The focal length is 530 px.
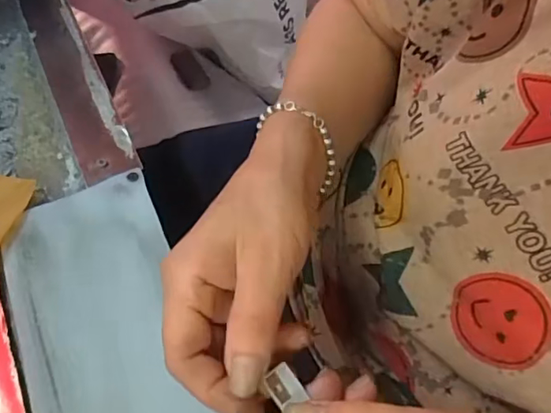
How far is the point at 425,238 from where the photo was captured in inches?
12.35

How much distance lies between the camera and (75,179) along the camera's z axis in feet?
1.07

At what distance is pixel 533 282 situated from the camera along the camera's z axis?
0.28 m

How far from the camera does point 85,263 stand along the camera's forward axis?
0.29 meters

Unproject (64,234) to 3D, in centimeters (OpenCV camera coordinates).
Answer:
(-12.5, 1.7, 29.9)

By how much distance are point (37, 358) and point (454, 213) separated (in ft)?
0.76

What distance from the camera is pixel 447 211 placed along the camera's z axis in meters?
0.29

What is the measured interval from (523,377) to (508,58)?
153mm

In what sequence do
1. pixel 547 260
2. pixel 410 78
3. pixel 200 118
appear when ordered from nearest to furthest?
pixel 547 260
pixel 410 78
pixel 200 118

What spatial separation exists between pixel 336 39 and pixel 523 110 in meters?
0.15

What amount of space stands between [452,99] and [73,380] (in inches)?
9.47

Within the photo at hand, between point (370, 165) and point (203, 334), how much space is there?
0.669 feet

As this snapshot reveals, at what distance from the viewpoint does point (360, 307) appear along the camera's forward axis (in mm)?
361

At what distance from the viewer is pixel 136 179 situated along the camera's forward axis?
0.33m

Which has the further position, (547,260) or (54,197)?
(54,197)

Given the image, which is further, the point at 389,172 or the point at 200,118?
the point at 200,118

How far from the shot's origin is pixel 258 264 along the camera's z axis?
0.24m

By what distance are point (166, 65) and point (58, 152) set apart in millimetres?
839

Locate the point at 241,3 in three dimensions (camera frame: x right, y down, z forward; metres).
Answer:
(-0.057, -0.338, 0.857)

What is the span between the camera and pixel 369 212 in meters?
0.36

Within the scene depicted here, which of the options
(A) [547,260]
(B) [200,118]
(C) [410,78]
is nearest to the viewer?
(A) [547,260]

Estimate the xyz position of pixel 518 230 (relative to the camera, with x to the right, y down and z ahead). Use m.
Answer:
(0.115, 0.010, 0.283)

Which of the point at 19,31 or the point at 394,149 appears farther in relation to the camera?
the point at 19,31
